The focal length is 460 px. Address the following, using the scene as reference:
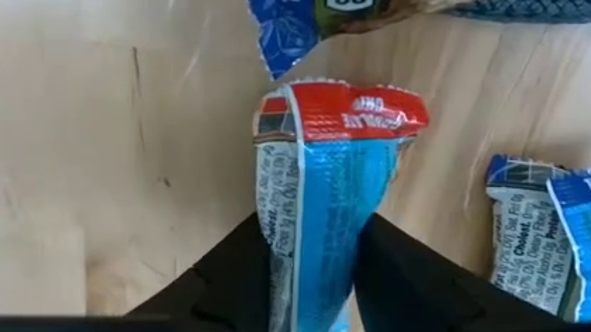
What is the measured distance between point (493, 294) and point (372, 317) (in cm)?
2.9

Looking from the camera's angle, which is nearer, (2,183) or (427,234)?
(2,183)

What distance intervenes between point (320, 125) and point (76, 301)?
84mm

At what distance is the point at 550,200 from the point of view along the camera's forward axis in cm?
10.8

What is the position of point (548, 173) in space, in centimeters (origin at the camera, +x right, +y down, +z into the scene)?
(6.0, 0.2, 11.1)

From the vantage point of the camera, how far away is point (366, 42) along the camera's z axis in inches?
3.67

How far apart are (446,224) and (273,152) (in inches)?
2.40

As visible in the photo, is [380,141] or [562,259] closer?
[380,141]

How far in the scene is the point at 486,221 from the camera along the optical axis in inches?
4.88

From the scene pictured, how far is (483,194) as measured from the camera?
12.0 centimetres

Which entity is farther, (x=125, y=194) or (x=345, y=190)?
(x=125, y=194)

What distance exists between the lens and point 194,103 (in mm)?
100

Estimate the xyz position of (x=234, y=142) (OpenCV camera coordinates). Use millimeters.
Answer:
(-14, -5, 106)

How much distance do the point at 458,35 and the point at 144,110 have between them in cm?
6.9

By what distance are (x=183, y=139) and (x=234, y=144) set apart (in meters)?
0.012

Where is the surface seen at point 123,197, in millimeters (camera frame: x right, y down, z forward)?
(-41, 8, 106)

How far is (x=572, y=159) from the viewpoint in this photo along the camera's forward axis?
0.398ft

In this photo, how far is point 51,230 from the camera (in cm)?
10.6

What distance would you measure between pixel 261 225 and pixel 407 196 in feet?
0.141

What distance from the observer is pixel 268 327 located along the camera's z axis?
89mm

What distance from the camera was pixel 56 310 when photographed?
0.118 meters
